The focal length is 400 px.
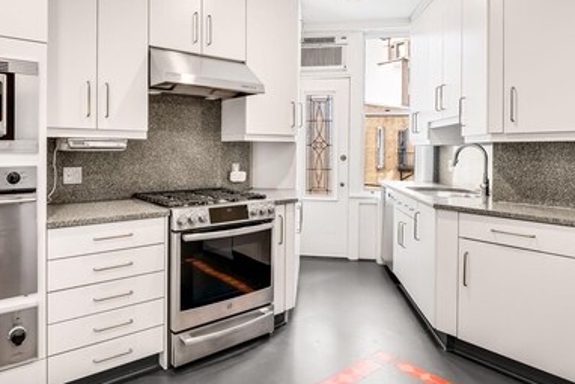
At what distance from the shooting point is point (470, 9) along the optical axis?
9.99 ft

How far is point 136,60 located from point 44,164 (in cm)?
92

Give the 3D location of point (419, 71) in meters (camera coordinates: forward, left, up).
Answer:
(4.15, -1.27, 1.22)

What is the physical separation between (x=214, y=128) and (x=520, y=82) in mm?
2099

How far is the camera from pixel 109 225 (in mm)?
2099

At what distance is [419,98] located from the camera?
419cm

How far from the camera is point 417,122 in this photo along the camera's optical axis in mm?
4292

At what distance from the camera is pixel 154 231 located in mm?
2287

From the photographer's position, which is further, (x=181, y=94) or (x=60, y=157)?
(x=181, y=94)

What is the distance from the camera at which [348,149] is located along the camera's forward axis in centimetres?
478

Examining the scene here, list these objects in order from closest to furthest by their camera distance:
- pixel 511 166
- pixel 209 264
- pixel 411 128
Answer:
pixel 209 264 < pixel 511 166 < pixel 411 128

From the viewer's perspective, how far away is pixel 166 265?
7.79 ft

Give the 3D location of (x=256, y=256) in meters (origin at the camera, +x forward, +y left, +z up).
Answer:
(2.83, 0.24, -0.43)

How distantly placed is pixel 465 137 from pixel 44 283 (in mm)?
2931

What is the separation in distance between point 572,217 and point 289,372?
1.76 meters

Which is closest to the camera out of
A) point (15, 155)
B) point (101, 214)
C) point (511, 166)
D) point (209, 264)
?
point (15, 155)

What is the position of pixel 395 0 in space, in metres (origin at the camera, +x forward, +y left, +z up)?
(4.03, -1.03, 1.91)

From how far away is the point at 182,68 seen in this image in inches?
97.6

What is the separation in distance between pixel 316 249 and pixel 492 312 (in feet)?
8.04

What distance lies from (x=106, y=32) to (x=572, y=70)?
107 inches

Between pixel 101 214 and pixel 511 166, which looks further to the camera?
pixel 511 166

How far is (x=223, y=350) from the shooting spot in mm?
2690
